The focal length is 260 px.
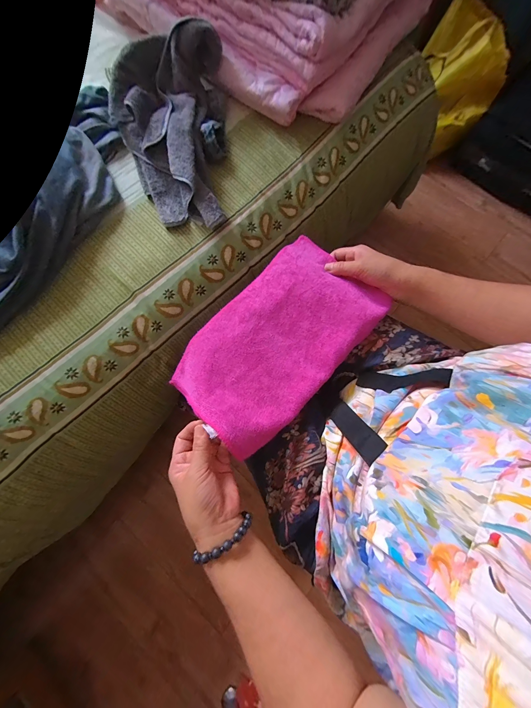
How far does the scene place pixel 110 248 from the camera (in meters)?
0.45

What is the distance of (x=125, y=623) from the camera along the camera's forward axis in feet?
2.32

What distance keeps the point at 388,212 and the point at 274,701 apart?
4.041ft

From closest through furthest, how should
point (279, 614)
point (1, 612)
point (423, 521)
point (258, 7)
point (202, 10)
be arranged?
point (423, 521) → point (279, 614) → point (258, 7) → point (202, 10) → point (1, 612)

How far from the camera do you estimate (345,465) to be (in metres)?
0.33

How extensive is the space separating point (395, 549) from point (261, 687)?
18.7 cm

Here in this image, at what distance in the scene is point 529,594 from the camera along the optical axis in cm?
13.9

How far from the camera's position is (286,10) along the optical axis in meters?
0.42

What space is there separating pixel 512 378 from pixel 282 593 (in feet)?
0.98

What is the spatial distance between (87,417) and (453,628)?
493 mm

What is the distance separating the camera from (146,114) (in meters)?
0.46

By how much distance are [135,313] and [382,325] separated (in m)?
0.40

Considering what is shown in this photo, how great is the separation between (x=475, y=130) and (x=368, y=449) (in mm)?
1322

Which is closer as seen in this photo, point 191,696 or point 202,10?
point 202,10

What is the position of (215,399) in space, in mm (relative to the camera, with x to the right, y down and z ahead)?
(-64, 57, 334)

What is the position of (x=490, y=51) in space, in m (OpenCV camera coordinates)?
(0.719, -0.966, 0.843)

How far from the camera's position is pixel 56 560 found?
71.2 centimetres

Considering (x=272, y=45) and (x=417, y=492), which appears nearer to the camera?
(x=417, y=492)

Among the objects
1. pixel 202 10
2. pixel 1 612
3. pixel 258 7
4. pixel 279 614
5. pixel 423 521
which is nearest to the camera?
pixel 423 521

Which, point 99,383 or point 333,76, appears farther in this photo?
point 333,76

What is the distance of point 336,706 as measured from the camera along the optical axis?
0.22 m

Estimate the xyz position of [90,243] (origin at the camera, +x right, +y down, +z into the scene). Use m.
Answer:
(-0.296, -0.188, 0.448)

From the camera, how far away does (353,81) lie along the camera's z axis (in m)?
0.50
